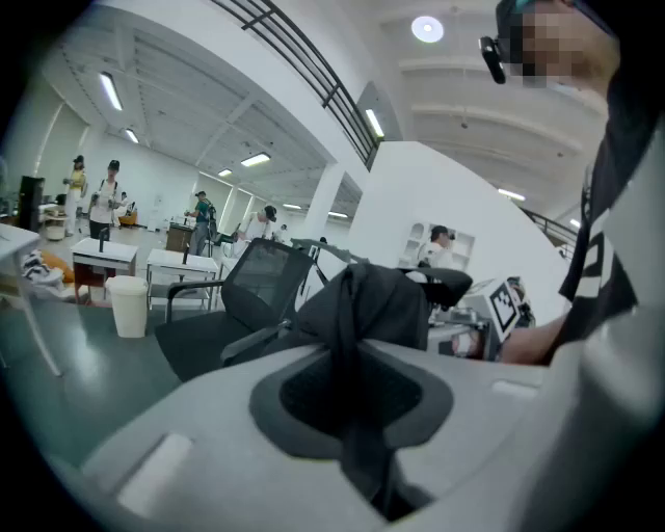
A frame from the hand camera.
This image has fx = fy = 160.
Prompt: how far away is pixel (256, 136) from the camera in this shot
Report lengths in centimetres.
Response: The distance between the lens and pixel (256, 136) is 224.6 cm.

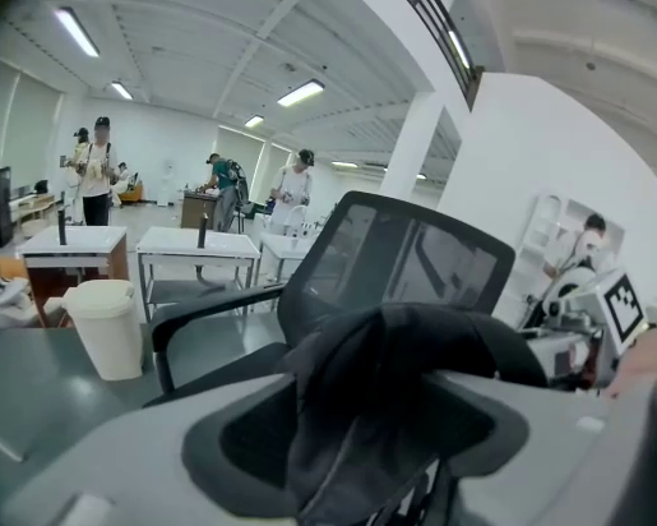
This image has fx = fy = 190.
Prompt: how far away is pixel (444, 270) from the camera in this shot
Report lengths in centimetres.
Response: The distance between the lens and pixel (444, 270) is 39.1 cm.

